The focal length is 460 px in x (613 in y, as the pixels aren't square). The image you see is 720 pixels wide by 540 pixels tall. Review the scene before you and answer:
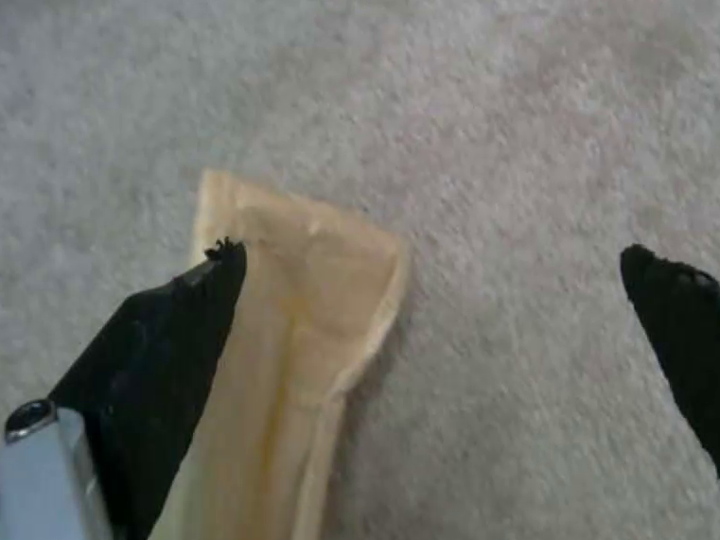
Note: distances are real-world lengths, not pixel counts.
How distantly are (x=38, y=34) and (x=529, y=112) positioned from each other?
26.5 centimetres

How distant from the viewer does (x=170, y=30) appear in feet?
0.85

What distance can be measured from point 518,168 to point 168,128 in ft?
0.57

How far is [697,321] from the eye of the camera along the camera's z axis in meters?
0.09

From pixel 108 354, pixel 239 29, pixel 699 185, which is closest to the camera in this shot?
pixel 108 354

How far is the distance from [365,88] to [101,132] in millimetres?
132

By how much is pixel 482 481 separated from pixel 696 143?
0.18 meters

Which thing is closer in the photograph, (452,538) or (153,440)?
(153,440)

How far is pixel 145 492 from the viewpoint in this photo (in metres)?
0.08

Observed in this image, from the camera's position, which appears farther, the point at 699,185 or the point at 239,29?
the point at 239,29

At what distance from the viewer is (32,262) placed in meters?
0.21

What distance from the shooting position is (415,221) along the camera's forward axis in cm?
21.1

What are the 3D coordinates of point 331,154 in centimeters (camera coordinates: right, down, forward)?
(-1.3, -4.2, 22.6)

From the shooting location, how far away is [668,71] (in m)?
0.24

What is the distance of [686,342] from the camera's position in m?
0.09

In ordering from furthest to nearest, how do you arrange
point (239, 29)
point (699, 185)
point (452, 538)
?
point (239, 29) > point (699, 185) > point (452, 538)

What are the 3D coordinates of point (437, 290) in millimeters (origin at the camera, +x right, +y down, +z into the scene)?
(34, 7, 198)

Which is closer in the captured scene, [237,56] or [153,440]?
[153,440]

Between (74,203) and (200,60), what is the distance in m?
0.08

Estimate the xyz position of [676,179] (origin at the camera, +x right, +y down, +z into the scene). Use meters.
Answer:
(0.157, -0.034, 0.214)

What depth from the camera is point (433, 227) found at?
0.21 meters

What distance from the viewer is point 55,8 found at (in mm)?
266

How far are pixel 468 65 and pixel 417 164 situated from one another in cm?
5.8
